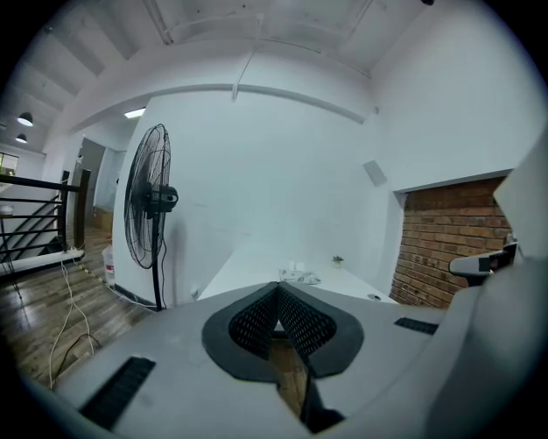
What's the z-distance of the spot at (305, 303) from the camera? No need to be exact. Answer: 7 centimeters from the camera.
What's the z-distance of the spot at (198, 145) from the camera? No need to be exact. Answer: 84 centimeters from the camera.
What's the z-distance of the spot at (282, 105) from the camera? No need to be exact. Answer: 91 centimeters from the camera.
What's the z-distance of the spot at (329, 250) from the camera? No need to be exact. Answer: 94 centimeters from the camera.
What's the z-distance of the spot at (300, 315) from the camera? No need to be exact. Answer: 7 centimeters from the camera.
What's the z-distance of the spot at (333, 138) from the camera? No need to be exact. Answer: 96 centimeters from the camera.
